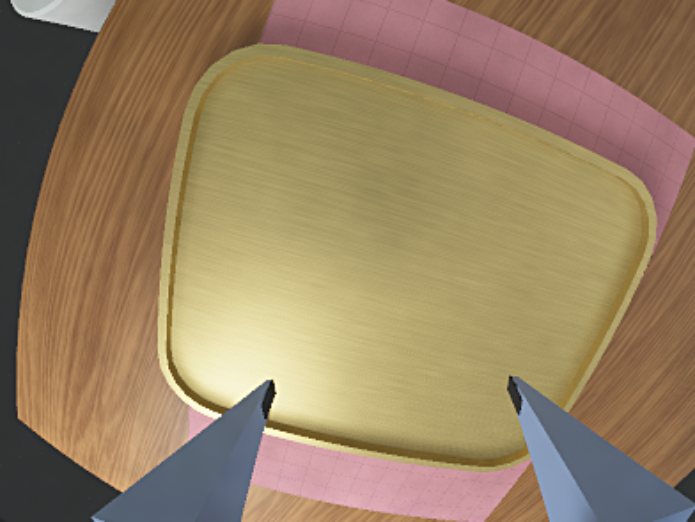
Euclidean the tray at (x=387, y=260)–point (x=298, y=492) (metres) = 0.226
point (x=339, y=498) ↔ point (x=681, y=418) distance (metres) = 0.337
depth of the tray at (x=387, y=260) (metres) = 0.228
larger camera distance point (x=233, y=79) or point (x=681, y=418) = point (x=681, y=418)
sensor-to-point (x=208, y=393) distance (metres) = 0.270
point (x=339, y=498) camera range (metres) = 0.307
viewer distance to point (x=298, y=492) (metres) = 0.307
